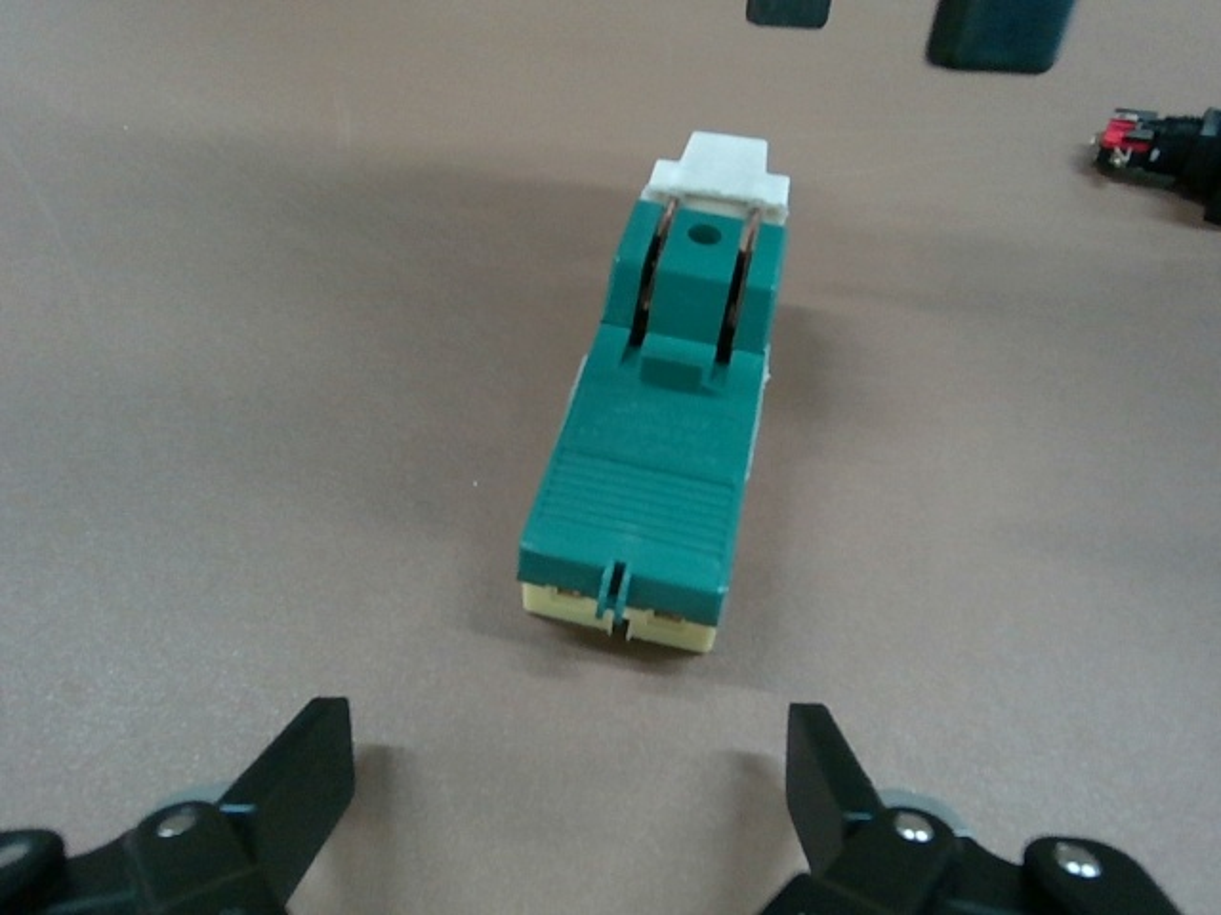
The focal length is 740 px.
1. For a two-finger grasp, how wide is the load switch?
about 44 millimeters
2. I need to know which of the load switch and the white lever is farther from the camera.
the white lever
